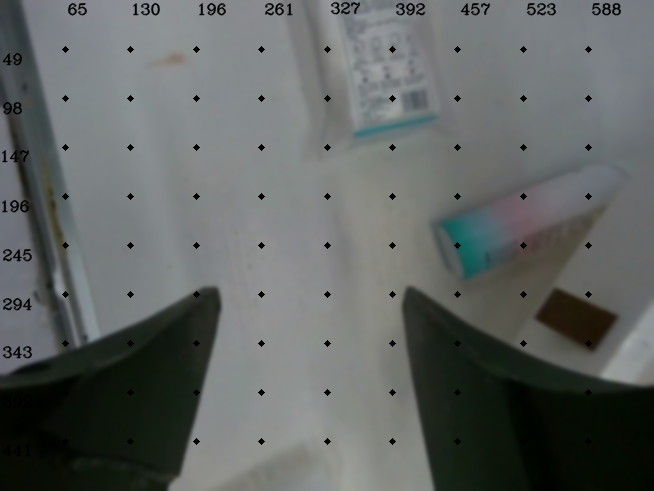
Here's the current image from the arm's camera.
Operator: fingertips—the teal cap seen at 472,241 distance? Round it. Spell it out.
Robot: fifteen centimetres
